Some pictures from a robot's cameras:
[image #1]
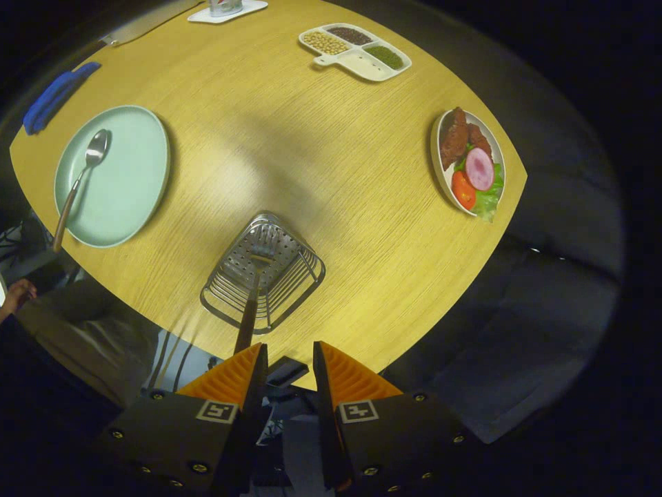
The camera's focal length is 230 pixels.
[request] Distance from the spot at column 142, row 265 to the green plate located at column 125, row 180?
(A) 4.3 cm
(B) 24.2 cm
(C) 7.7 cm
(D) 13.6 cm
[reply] (D) 13.6 cm
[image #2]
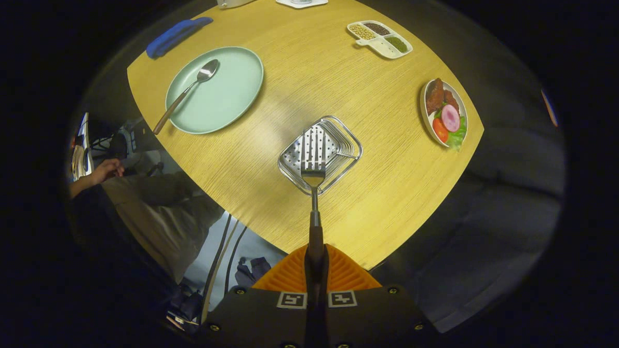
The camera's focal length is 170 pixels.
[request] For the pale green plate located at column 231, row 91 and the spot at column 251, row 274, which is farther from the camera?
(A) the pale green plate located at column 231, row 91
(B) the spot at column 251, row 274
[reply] (B) the spot at column 251, row 274
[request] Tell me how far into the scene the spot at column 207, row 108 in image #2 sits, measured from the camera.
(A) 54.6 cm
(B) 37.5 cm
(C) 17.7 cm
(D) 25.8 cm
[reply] (D) 25.8 cm
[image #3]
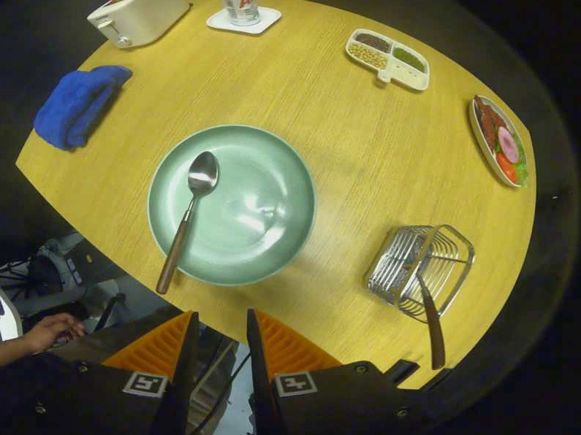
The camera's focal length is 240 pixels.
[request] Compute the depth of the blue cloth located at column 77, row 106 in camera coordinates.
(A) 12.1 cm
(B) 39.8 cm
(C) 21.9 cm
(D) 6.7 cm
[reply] (C) 21.9 cm
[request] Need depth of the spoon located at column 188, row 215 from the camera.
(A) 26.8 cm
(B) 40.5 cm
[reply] (A) 26.8 cm
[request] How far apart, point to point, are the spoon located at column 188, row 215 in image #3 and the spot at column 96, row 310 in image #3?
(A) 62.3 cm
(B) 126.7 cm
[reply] (B) 126.7 cm
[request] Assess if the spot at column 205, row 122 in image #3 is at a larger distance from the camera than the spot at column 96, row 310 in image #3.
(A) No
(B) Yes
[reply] (A) No
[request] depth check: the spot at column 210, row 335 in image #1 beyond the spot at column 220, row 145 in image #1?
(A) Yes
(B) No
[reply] (A) Yes
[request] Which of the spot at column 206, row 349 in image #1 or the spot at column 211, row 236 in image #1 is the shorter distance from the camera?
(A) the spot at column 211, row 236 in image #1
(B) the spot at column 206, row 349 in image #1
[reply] (A) the spot at column 211, row 236 in image #1
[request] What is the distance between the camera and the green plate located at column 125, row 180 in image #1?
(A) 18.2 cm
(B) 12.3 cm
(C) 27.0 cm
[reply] (A) 18.2 cm
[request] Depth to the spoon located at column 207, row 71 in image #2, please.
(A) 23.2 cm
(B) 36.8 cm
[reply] (A) 23.2 cm
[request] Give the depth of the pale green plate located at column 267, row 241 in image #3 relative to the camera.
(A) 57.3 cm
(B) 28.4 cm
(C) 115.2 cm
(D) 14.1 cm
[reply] (B) 28.4 cm
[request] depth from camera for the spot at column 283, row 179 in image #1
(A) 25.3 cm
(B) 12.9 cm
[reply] (A) 25.3 cm
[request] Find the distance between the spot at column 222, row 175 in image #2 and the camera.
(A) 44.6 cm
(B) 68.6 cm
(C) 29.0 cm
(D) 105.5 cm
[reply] (C) 29.0 cm
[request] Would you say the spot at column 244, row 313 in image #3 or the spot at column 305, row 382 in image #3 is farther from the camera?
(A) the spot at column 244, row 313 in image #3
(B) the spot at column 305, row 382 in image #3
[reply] (A) the spot at column 244, row 313 in image #3
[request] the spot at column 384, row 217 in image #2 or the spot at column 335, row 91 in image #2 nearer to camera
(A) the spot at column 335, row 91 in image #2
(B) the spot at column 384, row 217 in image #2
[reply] (A) the spot at column 335, row 91 in image #2
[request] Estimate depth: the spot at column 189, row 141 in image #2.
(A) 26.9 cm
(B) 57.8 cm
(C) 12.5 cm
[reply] (A) 26.9 cm
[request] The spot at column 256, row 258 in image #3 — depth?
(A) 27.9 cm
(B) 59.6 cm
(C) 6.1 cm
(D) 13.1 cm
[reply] (A) 27.9 cm
